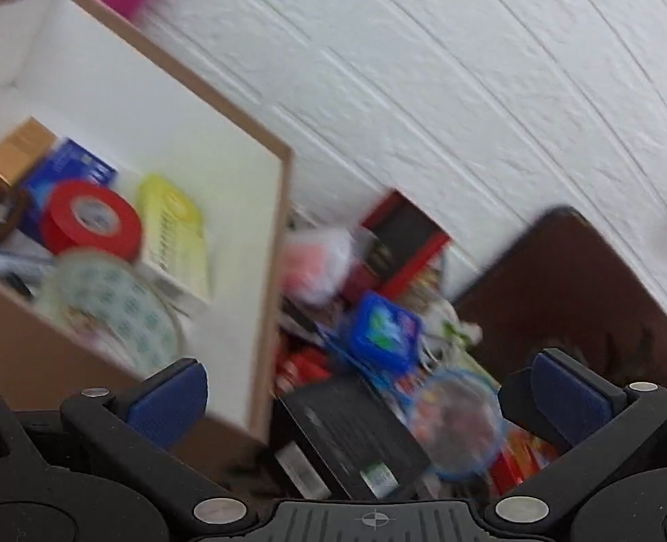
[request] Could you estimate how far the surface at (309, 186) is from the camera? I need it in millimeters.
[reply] 549 mm
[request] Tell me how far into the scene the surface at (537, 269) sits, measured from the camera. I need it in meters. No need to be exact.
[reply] 0.59 m
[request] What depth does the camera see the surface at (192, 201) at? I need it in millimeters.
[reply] 456 mm
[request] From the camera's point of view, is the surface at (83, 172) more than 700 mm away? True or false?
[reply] false
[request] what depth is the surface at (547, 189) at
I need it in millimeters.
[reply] 550 mm
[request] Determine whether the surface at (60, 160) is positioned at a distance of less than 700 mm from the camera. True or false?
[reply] true
